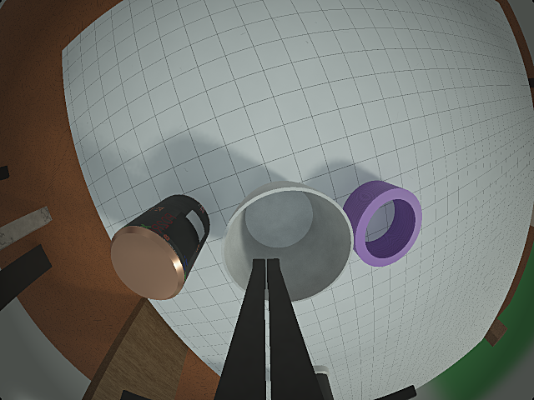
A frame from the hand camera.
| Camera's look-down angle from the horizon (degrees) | 74 |
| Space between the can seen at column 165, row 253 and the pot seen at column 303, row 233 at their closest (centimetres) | 2.9 |
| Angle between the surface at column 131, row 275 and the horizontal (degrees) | 0 |
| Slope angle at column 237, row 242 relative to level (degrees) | 82 |
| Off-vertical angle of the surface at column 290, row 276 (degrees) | 7 |
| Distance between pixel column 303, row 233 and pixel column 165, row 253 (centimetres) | 16.8 |
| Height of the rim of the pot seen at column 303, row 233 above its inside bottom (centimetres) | 8.8 |
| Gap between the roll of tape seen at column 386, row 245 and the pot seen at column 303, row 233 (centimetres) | 2.7 |
